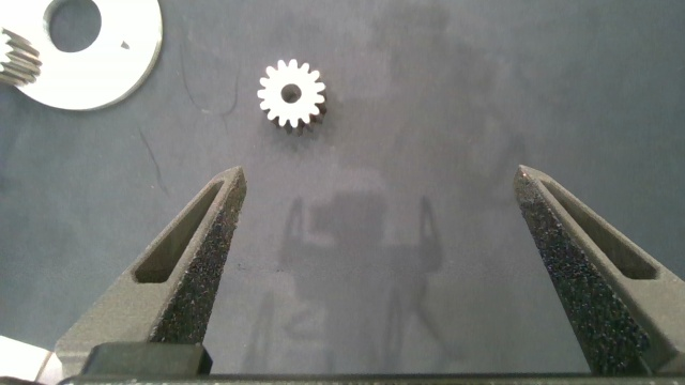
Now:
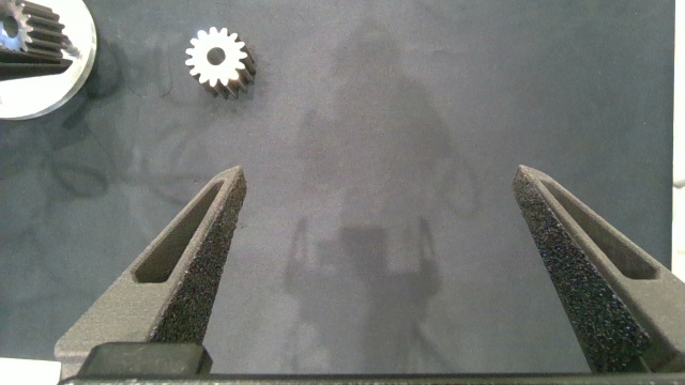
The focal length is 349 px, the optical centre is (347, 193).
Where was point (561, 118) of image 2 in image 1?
[639, 234]
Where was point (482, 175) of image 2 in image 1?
[537, 276]
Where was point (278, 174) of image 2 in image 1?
[327, 226]
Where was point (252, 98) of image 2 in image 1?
[316, 139]
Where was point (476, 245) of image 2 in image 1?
[513, 345]
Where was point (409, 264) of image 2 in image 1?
[439, 348]
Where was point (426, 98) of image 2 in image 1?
[501, 181]
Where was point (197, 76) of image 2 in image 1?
[266, 111]
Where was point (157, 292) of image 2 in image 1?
on the gripper
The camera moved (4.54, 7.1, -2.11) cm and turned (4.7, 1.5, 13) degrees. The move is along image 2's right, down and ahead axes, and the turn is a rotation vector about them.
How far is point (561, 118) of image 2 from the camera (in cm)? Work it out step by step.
Match in image 1: (639, 234)
Lens distortion: small
With the camera's turn undone = (639, 234) rotated by (-4.7, -1.5, -13) degrees = (630, 197)
Parallax in y = 197 − 118 = 79 px
Pixels from centre = 197 − 193 = 4 px
Depth = (focal length × move down − pixels from centre × move ahead) ÷ parallax = (349 × 7.1 − 4 × (-2.11)) ÷ 79 = (2477.9 − (-8.44)) ÷ 79 = 2486.34 ÷ 79 = 31.5 cm
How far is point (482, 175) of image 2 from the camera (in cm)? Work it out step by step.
Match in image 1: (537, 276)
Lens distortion: small
With the camera's turn undone = (537, 276) rotated by (-4.7, -1.5, -13) degrees = (546, 261)
Parallax in y = 261 − 175 = 86 px
Pixels from centre = 261 − 193 = 68 px
Depth = (focal length × move down − pixels from centre × move ahead) ÷ parallax = (349 × 7.1 − 68 × (-2.11)) ÷ 86 = (2477.9 − (-143.48)) ÷ 86 = 2621.38 ÷ 86 = 30.5 cm
